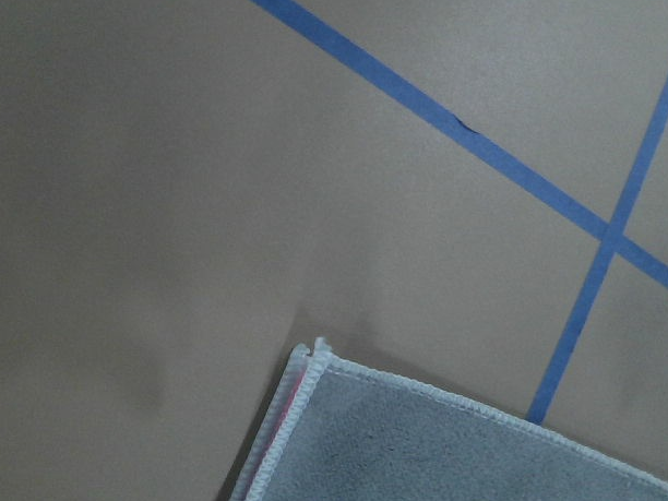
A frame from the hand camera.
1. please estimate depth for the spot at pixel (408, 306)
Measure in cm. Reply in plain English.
In camera coordinates, the spot at pixel (408, 306) has a depth of 22 centimeters.
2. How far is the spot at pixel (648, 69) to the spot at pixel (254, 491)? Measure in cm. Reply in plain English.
The direct distance between the spot at pixel (648, 69) and the spot at pixel (254, 491) works out to 28 centimeters.
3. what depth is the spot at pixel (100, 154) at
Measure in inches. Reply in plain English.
From where the picture was taken, the spot at pixel (100, 154) is about 7 inches away.
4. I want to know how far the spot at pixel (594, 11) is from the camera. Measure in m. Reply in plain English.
The spot at pixel (594, 11) appears at a camera distance of 0.25 meters.
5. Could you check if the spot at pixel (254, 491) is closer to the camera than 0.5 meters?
Yes.
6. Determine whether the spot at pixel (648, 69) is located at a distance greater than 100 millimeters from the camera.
Yes.
